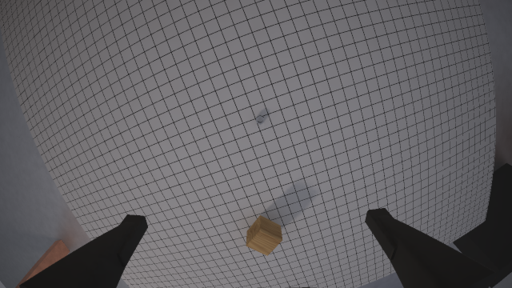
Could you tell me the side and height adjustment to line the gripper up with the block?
13 mm right / 144 mm down
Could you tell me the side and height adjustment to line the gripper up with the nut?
7 mm right / 2 mm up
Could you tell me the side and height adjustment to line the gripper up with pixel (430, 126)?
260 mm right / 2 mm up
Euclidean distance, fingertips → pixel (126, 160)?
280 mm
